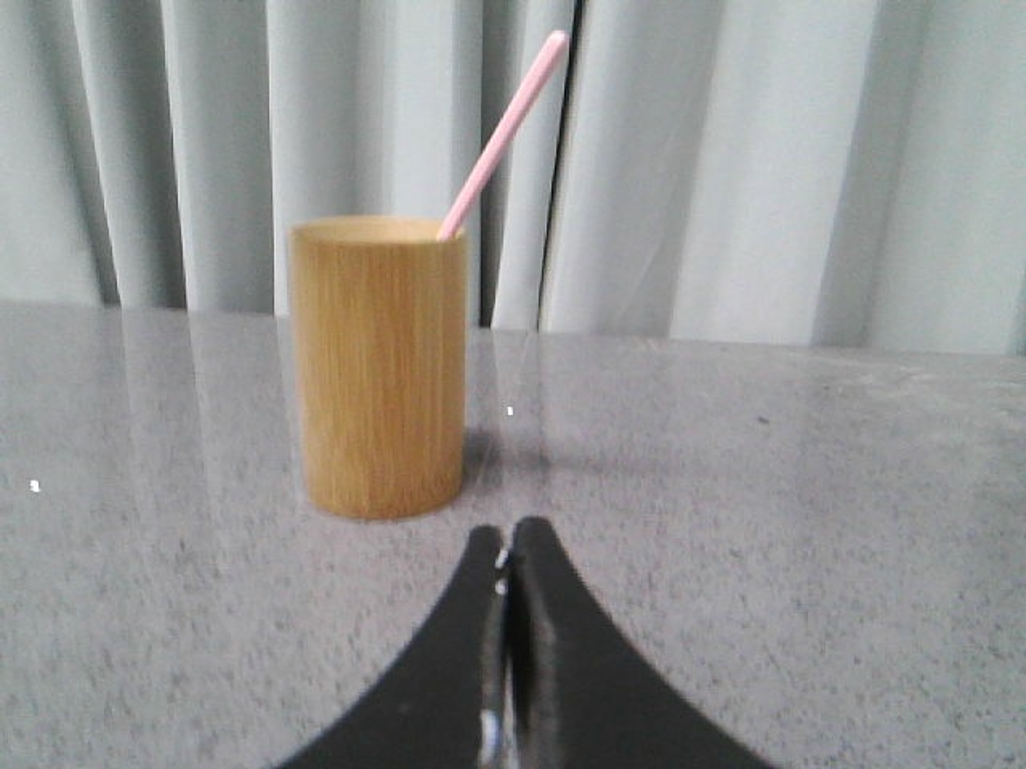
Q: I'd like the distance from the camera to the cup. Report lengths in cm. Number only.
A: 33.4
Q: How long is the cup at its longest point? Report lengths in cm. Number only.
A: 15.0
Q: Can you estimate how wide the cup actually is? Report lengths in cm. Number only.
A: 7.6
